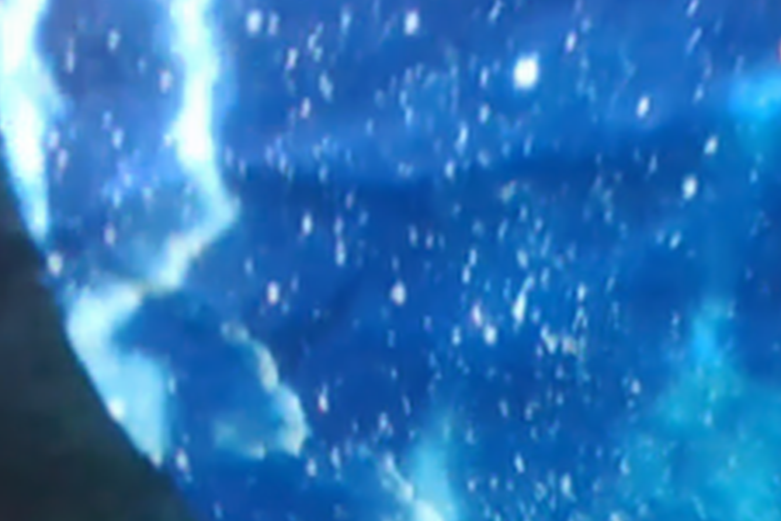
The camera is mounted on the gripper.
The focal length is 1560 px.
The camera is 0.313 m above the table.
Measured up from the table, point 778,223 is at 0.000 m.
